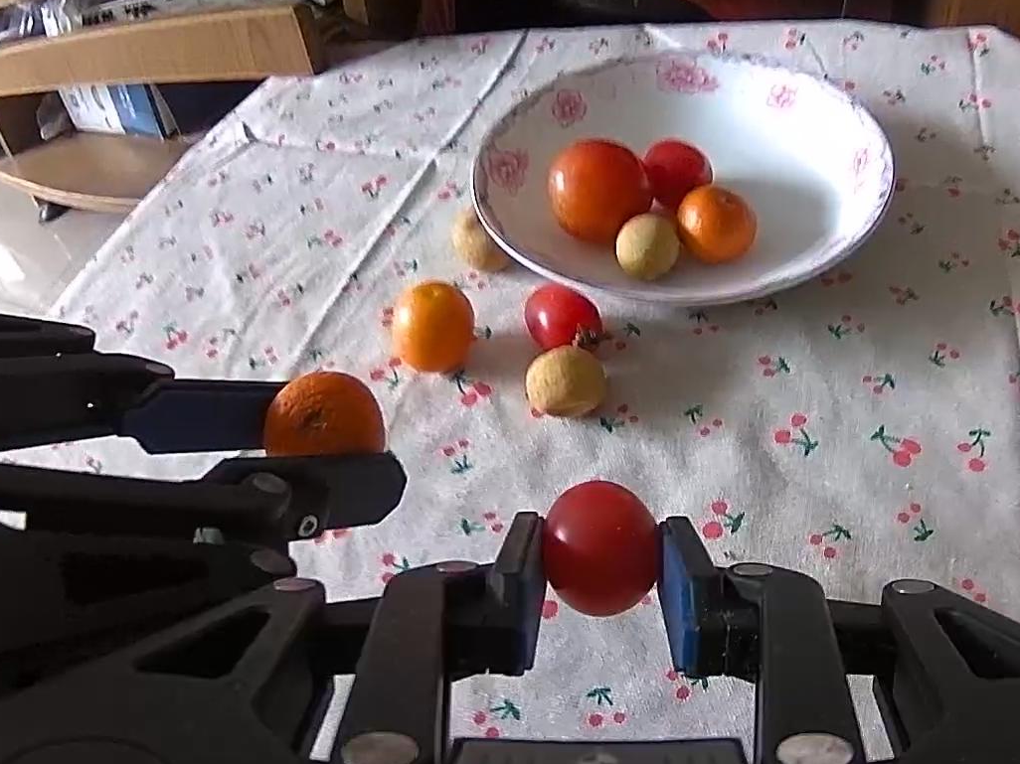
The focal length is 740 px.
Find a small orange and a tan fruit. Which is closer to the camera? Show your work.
Small orange: pixel (715, 220), depth ≈ 28.5 cm
Tan fruit: pixel (566, 382), depth ≈ 25.3 cm
Comparison: 25.3 < 28.5
Closer: tan fruit
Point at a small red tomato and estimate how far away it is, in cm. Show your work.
Position in the image: (676, 166)
Endpoints: (651, 185), (699, 150)
Apparent span = √((699 - 651)² + (185 - 150)²) = 59 px
True span ≈ 2.6 cm
Depth = focal length · true span / apparent span = 740 · 2.6 / 59 = 32.6 cm
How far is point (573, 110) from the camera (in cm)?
36.2
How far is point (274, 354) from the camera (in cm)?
30.4
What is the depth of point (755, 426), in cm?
25.7
